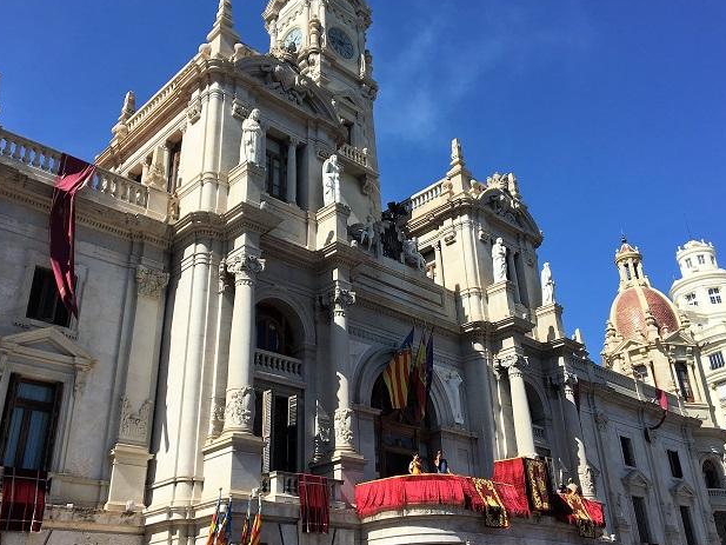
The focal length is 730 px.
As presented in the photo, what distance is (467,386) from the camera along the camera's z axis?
32093 mm

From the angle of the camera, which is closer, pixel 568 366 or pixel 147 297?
pixel 147 297

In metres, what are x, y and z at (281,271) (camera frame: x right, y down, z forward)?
(-2.91, -0.05, 26.26)

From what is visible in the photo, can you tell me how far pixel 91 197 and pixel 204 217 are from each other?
12.4 ft

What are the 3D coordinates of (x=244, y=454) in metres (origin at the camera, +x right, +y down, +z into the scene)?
(-3.29, 5.05, 20.44)

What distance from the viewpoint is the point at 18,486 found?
1896cm

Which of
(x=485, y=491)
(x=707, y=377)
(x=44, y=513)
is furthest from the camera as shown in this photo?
(x=707, y=377)

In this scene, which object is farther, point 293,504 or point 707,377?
point 707,377

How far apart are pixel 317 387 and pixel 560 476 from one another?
14.2m

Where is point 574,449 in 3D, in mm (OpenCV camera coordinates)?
(9783, 8143, 33892)

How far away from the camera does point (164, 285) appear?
24.6 m

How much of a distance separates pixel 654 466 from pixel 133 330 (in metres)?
33.7

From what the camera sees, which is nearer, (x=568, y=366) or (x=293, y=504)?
(x=293, y=504)

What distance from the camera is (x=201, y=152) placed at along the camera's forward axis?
87.1 ft

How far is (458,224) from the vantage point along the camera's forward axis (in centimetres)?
3646

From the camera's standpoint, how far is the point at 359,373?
2744 centimetres

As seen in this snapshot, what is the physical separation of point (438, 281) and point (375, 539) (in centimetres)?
1629

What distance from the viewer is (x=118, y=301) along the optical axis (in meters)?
23.6

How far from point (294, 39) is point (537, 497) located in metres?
30.4

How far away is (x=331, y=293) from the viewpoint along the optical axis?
26404mm

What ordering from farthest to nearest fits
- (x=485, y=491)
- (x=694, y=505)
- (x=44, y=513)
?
(x=694, y=505), (x=485, y=491), (x=44, y=513)

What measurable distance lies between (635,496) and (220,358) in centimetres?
2869

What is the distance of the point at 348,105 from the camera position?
41339 mm
